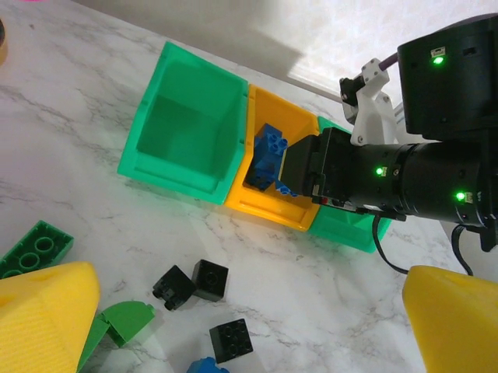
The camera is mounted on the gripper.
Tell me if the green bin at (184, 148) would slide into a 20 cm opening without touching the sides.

yep

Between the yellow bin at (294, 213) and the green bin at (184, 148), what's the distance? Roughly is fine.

around 17 cm

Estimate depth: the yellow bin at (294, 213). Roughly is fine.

around 38 cm

